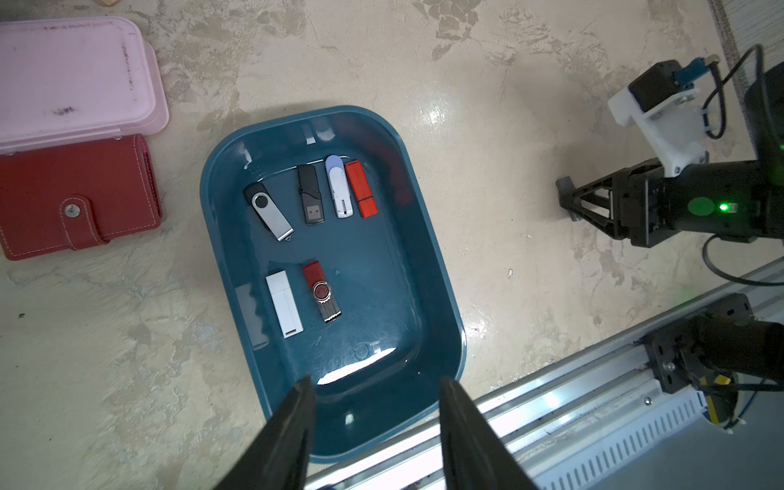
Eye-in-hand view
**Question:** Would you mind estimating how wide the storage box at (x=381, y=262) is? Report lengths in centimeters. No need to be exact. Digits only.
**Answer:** 16

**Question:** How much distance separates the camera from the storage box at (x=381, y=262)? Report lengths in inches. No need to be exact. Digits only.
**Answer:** 11

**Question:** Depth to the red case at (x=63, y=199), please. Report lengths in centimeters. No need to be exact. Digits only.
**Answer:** 21

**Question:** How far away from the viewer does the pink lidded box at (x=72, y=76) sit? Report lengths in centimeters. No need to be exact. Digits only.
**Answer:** 22

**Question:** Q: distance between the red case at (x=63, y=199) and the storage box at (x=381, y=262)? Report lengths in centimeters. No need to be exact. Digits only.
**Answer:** 26

